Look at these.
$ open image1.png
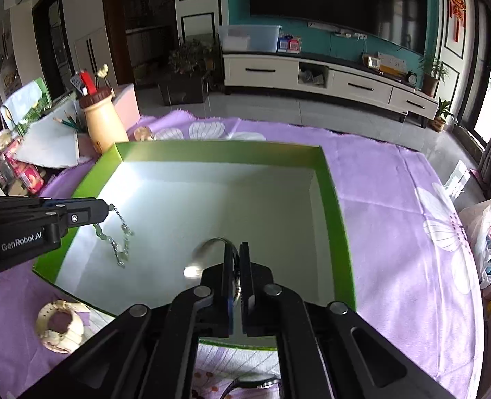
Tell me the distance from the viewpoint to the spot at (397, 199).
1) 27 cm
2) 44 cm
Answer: 1)
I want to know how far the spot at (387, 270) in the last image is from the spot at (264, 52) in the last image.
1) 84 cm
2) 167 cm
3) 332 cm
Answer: 2)
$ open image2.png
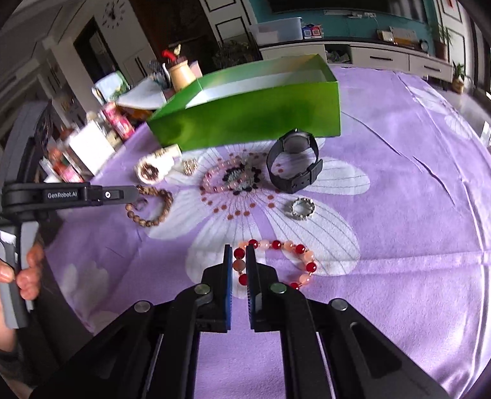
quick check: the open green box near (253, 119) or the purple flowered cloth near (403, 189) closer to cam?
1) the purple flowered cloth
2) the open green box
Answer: 1)
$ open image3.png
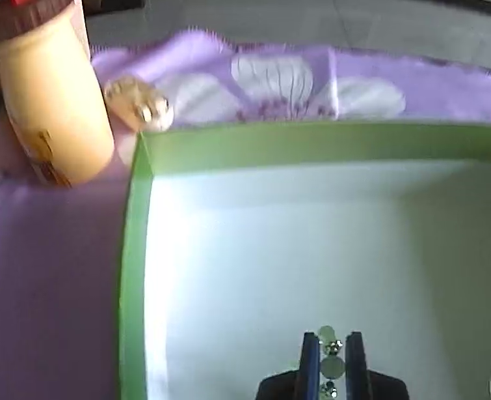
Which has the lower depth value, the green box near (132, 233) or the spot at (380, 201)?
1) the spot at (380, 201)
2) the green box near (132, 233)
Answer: 2)
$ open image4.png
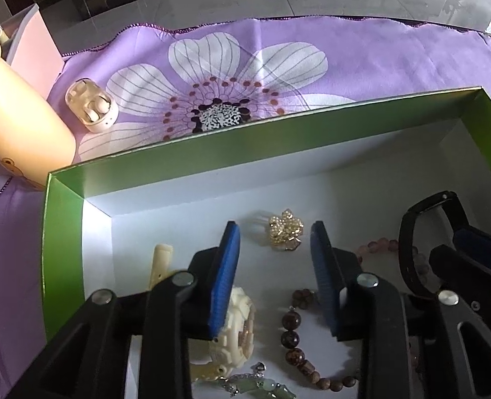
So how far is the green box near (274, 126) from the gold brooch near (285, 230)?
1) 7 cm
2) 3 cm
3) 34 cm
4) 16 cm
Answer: 1)
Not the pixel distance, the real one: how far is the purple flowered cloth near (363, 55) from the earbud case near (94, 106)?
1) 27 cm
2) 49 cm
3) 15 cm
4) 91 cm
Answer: 1)
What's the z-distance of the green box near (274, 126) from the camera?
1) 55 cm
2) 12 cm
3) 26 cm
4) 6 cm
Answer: 2)
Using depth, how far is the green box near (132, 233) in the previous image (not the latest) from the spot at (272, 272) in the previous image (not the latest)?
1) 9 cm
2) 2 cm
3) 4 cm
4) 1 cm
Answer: 1)
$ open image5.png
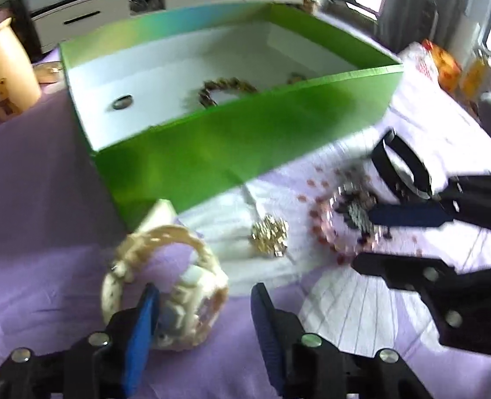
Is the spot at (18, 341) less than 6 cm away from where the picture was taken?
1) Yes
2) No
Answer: 2)
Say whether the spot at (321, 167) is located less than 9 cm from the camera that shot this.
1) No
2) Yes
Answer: 1)
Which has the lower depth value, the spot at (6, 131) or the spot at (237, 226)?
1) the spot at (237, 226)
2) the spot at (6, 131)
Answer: 1)
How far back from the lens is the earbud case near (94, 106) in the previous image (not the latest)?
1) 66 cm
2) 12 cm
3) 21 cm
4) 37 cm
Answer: 3)
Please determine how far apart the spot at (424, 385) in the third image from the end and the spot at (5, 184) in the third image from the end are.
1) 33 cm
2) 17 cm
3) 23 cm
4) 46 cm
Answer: 1)
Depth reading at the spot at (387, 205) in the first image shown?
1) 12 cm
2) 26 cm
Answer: 2)
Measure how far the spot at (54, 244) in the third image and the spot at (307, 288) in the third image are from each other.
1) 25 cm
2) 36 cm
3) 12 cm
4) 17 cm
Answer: 4)
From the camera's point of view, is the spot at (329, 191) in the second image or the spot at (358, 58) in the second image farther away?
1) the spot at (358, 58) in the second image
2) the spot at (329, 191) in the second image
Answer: 1)
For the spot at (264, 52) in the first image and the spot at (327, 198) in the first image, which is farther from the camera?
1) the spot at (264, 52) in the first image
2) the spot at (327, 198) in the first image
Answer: 1)
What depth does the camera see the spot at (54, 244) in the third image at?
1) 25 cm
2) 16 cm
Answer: 1)
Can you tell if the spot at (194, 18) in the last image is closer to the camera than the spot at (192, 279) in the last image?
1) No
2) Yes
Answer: 1)
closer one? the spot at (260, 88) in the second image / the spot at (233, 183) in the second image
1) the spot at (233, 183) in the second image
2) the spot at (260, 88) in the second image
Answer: 1)
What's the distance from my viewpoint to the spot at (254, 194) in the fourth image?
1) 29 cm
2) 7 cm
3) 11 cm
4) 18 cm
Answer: 4)
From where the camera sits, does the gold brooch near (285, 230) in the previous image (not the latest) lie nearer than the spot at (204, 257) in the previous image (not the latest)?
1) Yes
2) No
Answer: 2)
